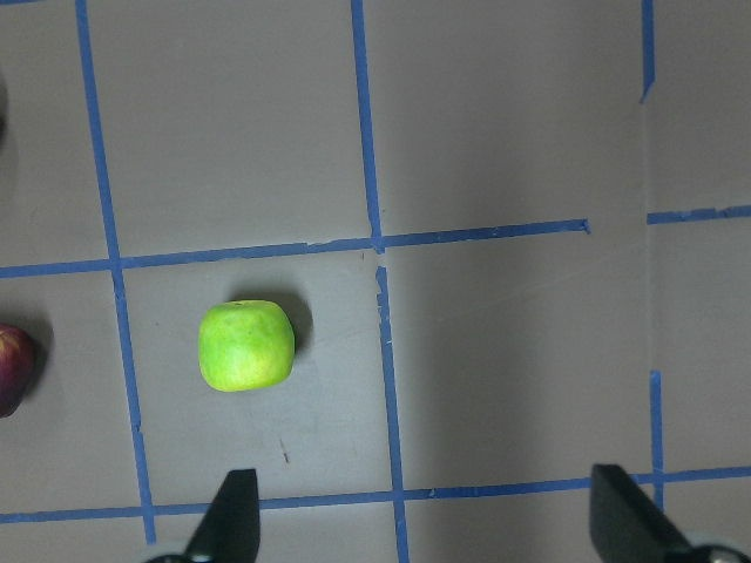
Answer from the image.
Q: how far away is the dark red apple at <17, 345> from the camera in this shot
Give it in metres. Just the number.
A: 0.474
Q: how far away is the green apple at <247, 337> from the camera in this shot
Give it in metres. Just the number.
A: 0.424
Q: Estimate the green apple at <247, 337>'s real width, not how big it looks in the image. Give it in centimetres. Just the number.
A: 7.5
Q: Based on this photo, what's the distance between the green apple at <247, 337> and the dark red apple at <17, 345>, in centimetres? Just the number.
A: 22.0
